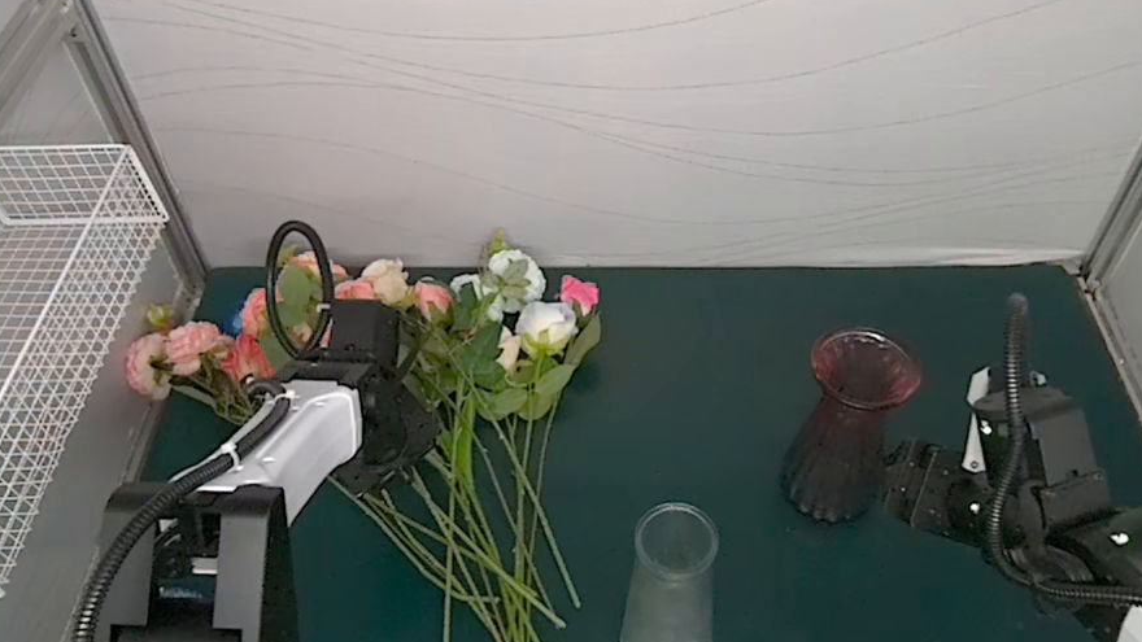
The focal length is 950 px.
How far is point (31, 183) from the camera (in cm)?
80.0
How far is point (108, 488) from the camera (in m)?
0.520
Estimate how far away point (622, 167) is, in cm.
115.7
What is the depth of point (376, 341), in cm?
80.7
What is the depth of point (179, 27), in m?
1.005
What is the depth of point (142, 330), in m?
1.135
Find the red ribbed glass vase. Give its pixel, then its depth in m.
(837, 480), 0.950 m
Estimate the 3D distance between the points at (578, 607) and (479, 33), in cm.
60.6
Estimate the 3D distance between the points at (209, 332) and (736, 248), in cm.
65.8
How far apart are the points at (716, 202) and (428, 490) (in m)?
0.518
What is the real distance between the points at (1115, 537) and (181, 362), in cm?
94.1
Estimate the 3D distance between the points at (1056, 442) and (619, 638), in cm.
46.6
